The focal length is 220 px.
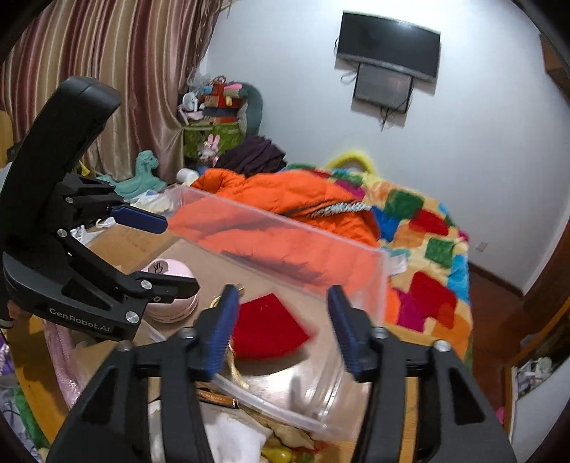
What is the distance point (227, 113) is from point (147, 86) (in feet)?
2.486

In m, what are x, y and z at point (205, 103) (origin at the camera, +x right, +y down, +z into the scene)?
(-0.619, -1.097, 1.498)

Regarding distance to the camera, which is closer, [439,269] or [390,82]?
[439,269]

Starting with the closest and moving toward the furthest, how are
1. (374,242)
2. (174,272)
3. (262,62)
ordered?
(174,272) → (374,242) → (262,62)

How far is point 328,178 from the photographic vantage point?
902 millimetres

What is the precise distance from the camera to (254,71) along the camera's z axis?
1.519 meters

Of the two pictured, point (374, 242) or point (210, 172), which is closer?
point (374, 242)

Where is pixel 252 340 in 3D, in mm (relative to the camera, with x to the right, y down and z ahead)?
(-23, 85, 166)

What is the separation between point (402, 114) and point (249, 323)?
1.658 metres

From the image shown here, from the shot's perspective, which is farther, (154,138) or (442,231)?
(154,138)

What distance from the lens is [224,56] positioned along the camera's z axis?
153.2 centimetres

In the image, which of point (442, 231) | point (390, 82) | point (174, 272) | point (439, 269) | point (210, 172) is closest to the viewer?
point (174, 272)

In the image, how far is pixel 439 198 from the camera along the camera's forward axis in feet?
4.465

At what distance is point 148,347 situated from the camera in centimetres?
6.8

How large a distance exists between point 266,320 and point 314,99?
173.4 cm

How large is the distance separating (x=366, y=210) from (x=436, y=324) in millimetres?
302

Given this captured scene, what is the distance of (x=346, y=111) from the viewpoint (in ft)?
4.616

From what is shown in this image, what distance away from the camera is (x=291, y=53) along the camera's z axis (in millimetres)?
1319

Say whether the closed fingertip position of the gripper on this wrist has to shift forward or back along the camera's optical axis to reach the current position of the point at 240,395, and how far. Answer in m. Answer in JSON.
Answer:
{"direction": "back", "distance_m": 0.040}

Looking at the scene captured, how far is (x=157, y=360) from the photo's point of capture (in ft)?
0.203

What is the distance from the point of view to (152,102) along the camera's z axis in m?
1.333

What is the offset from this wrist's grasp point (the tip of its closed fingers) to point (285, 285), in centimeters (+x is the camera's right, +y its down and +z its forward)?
(0.4, 1.8, 11.3)

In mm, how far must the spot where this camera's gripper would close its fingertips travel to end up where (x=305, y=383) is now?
91

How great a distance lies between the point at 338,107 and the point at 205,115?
1076mm

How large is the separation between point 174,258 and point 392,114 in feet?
5.371

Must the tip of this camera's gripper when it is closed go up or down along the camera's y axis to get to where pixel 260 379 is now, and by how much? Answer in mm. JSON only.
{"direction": "down", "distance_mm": 81}

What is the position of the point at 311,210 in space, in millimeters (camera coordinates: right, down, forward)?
(50, -43, 357)
